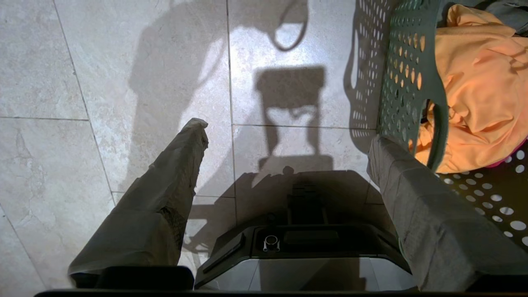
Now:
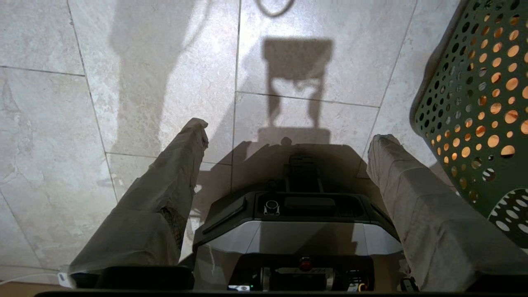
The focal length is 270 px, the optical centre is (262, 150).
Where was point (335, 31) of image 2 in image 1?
[325, 58]
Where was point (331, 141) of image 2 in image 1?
[334, 167]
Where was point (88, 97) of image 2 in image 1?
[92, 140]
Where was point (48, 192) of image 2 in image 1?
[60, 232]
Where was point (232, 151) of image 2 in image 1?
[234, 184]
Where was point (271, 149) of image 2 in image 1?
[273, 179]
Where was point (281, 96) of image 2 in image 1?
[278, 126]
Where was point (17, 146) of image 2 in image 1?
[30, 190]
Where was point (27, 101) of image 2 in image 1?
[38, 147]
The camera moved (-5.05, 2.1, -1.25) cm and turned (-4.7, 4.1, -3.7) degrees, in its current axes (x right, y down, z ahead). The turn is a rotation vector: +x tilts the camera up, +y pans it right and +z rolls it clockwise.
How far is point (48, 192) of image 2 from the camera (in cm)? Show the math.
Same point in image 1: (60, 232)
Lens distortion: small
Corrected for the turn = (60, 232) rotated by (4.7, -4.1, 3.7) degrees = (28, 198)
Disparity in x = 28 - 48 = -20 px
Pixels from centre = 28 - 262 = -234 px
Depth = (focal length * move right - pixels from centre * move ahead) / disparity = (270 * (-5.05) - (-234) * (-1.25)) / (-20) = (-1363.5 - 292.5) / (-20) = -1656 / (-20) = 82.8 cm
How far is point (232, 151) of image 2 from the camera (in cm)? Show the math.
Same point in image 1: (234, 184)
Lens distortion: small
Corrected for the turn = (234, 184) rotated by (4.7, -4.1, 3.7) degrees = (213, 159)
Disparity in x = 213 - 232 = -19 px
Pixels from centre = 213 - 262 = -49 px
Depth = (focal length * move right - pixels from centre * move ahead) / disparity = (270 * (-5.05) - (-49) * (-1.25)) / (-19) = (-1363.5 - 61.25) / (-19) = -1424.75 / (-19) = 75.0 cm
